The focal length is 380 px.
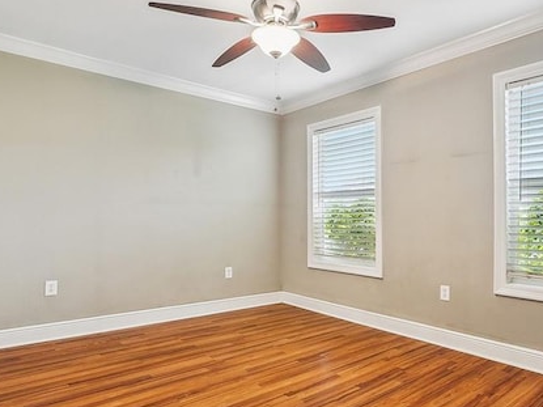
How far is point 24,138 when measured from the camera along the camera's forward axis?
11.3 feet

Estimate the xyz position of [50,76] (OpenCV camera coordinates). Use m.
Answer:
(-1.84, -1.06, 3.58)

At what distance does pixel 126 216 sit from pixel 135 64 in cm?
141

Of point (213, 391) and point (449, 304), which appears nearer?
point (213, 391)

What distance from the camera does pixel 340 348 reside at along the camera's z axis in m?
2.98

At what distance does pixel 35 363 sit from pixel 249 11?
2902mm

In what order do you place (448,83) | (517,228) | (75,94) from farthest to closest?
(75,94) → (448,83) → (517,228)

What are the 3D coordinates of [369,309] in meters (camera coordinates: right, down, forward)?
(0.99, 1.07, 3.65)

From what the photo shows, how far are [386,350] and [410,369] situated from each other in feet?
1.38

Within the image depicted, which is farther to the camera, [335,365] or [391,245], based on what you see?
[391,245]

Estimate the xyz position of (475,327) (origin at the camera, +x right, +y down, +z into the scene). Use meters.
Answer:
(1.60, 0.97, 2.75)

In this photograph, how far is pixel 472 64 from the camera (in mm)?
2914

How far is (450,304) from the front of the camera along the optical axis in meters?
2.93

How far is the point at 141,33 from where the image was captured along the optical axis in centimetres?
316

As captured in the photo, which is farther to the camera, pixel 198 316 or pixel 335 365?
pixel 198 316

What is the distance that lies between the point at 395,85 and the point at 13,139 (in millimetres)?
3273

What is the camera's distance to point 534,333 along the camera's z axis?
2.40 meters

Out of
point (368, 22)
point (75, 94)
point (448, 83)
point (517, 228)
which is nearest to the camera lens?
point (368, 22)

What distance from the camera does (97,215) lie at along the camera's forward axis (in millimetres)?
3717

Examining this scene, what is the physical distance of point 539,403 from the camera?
6.31ft

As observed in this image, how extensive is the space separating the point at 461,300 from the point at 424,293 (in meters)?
0.34

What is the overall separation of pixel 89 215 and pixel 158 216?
2.02ft

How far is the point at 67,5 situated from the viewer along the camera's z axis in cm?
283
